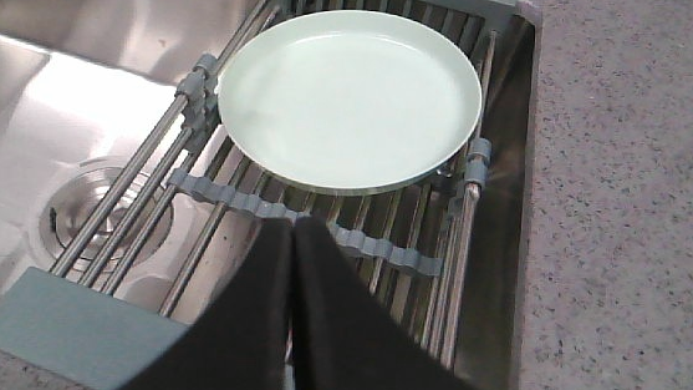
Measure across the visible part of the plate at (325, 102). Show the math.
True size ≈ 17.0 cm
Endpoints: (219, 102), (480, 102)
Apparent size = 480 - 219 = 261 px
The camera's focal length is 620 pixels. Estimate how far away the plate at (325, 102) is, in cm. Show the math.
Distance from the camera = focal length · true size / apparent size = 620 · 17.0 / 261 = 40.4 cm
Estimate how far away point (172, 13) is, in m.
0.563
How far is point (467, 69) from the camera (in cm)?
42.8
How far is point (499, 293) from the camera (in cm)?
29.0
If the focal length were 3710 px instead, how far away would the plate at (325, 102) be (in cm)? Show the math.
Distance from the camera = focal length · true size / apparent size = 3710 · 17.0 / 261 = 241.6 cm
